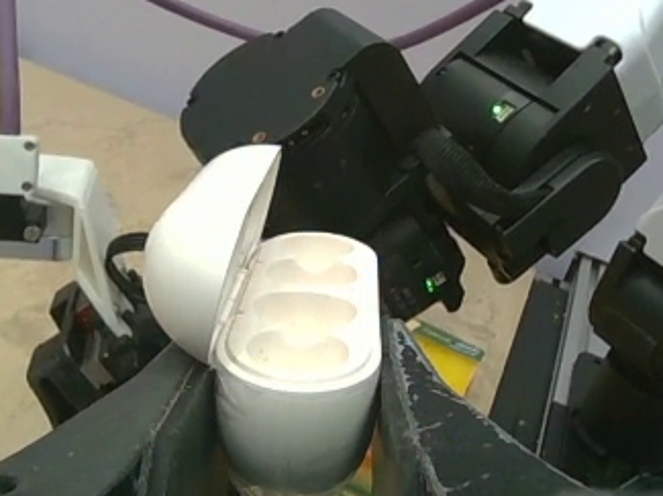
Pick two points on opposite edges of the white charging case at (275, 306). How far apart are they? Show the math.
Real size ≈ 5.1 cm
Edges: (204, 168), (356, 464)
Size in the image = sqrt((356 - 204)^2 + (464 - 168)^2) = 333 px
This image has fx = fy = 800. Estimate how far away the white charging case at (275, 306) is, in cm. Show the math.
Distance from the camera = focal length * real size / size in the image = 800 * 5.1 / 333 = 12.3 cm
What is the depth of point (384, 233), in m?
0.273
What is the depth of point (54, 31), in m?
0.922
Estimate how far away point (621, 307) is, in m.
0.467
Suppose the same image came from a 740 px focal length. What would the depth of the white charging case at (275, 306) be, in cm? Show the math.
Distance from the camera = focal length * real size / size in the image = 740 * 5.1 / 333 = 11.3 cm
